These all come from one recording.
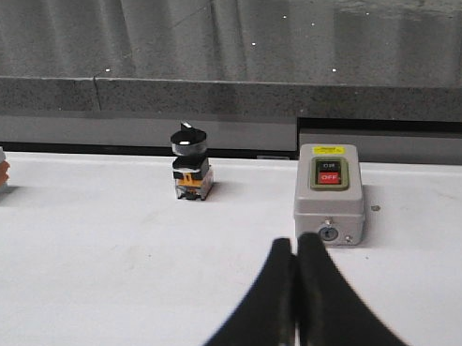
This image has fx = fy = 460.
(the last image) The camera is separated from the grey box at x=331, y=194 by 38.2cm.
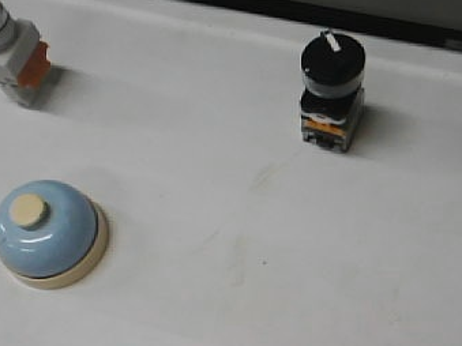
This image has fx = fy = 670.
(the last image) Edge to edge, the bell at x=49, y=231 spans 6.2cm.
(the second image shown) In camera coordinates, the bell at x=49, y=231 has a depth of 36.9cm.
